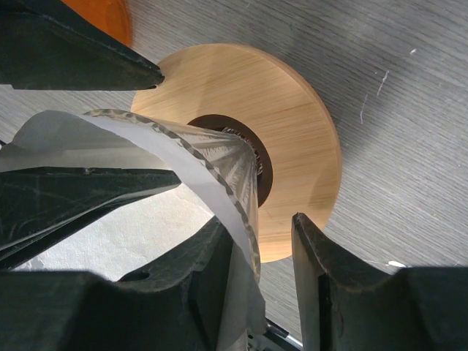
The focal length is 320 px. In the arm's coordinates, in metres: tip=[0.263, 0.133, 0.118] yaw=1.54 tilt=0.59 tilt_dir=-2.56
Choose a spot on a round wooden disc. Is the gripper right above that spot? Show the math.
Round wooden disc: pixel (229, 80)
Spot straight below the gripper: (272, 204)
Offset right in the image ≈ -0.020 m
Offset up in the image ≈ 0.060 m
Image right, in the arm's axes = (cos(yaw), sin(yaw)) = (cos(1.54), sin(1.54)) = (0.031, 1.000)
Image up, in the arm's axes = (-sin(yaw), cos(yaw)) = (-1.000, 0.031)
Move = offset right · image right + offset up · image up = -0.020 · (0.031, 1.000) + 0.060 · (-1.000, 0.031) = (-0.061, -0.018) m
Target = tip + move = (0.263, 0.133) + (-0.061, -0.018) = (0.202, 0.115) m
Length of the move = √((-0.061)² + (-0.018)²) = 0.064 m
Lined up (within 0.02 m)? 0.064 ≥ 0.02, so no
